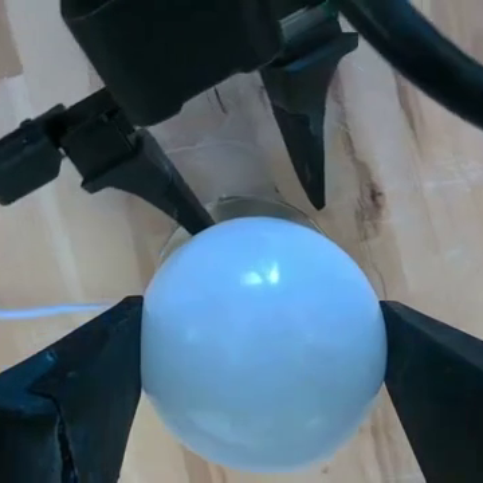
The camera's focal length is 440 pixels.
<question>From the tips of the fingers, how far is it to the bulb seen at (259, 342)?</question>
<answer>2.1 cm</answer>
